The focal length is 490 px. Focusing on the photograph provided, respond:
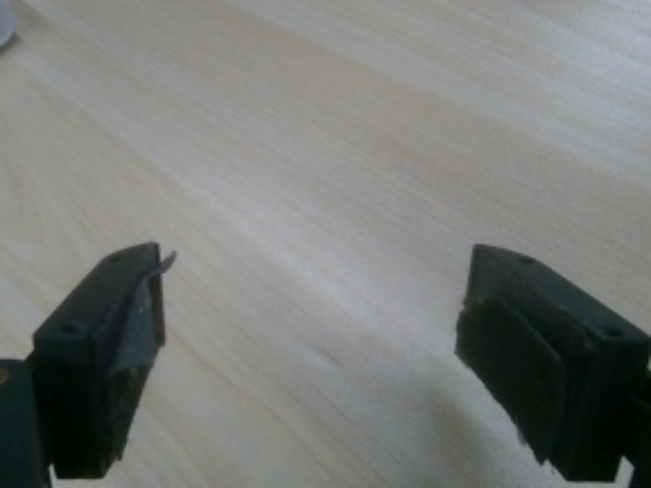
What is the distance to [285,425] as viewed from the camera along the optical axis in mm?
129

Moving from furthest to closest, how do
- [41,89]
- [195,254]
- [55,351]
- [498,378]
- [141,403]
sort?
1. [41,89]
2. [195,254]
3. [141,403]
4. [498,378]
5. [55,351]

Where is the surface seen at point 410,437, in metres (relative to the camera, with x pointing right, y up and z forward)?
(0.021, -0.048, 0.126)

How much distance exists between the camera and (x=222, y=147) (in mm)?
175

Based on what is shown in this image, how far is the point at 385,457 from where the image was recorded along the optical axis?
0.406 feet

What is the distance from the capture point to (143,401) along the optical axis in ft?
0.439

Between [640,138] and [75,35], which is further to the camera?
[75,35]

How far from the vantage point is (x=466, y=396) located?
0.129 m

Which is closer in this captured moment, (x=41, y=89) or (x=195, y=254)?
(x=195, y=254)

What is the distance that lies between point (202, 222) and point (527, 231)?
10.0 cm

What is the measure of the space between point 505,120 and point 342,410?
4.24 inches

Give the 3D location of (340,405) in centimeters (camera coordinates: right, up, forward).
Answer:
(0.3, -4.2, 13.0)

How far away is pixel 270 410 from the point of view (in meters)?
0.131

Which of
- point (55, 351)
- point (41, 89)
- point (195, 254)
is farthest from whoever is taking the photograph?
point (41, 89)

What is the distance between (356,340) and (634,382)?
75mm

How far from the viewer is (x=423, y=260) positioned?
0.148 meters

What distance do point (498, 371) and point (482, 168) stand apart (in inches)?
3.44

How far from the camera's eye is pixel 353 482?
0.122m

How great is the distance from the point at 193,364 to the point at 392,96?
0.115 metres

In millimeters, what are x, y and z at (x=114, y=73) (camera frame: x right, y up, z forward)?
(-90, 73, 200)

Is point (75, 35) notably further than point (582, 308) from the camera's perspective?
Yes

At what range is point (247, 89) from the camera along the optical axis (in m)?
0.187

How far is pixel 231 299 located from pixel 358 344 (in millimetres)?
40
